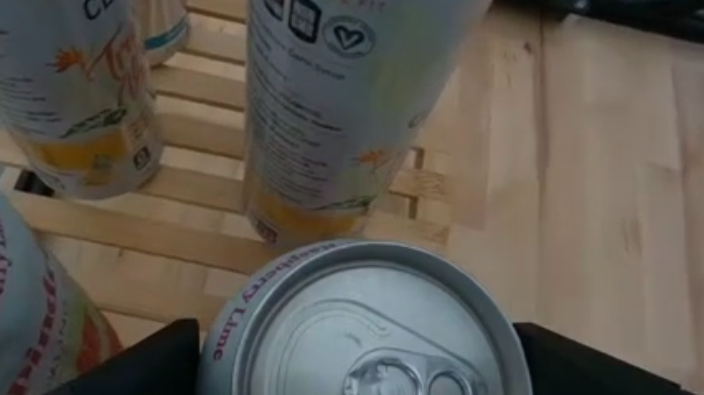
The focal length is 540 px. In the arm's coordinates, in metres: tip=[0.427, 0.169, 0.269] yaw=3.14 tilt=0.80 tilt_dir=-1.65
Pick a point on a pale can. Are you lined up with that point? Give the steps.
Pale can: at (30, 15)
Going straight down, the gripper lands at: (367, 351)
Offset right in the picture ≈ -0.082 m
Offset up in the picture ≈ 0.081 m
Picture right, in the arm's axes = (cos(yaw), sin(yaw)) = (cos(3.14), sin(3.14)) = (-1.000, 0.002)
Picture up, in the arm's axes = (-sin(yaw), cos(yaw)) = (-0.002, -1.000)
Move = offset right × picture right + offset up × picture up = -0.082 × (-1.000, 0.002) + 0.081 × (-0.002, -1.000) = (0.082, -0.081) m
Goal = tip + move = (0.427, 0.169) + (0.082, -0.081) = (0.509, 0.088) m
Length of the move = √(0.082² + (-0.081)²) = 0.115 m
Lined up (within 0.02 m)? 0.115 ≥ 0.02, so no
